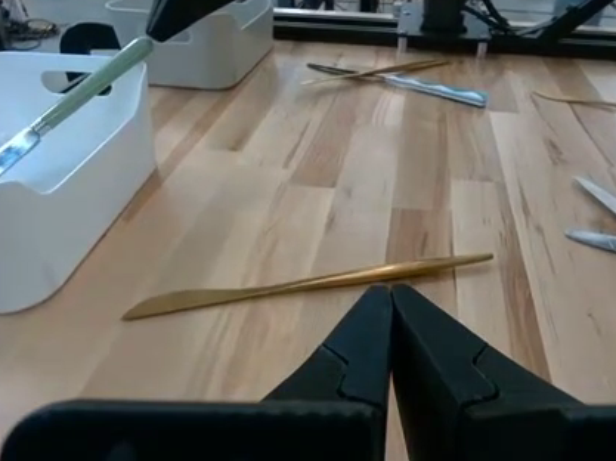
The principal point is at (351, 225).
Measured from the gripper fingertips, where does the light blue handle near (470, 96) sit? Use centimeters and the camera axes x right, y down, z forward, and give x, y, z. Answer: (11.8, -15.4, 39.8)
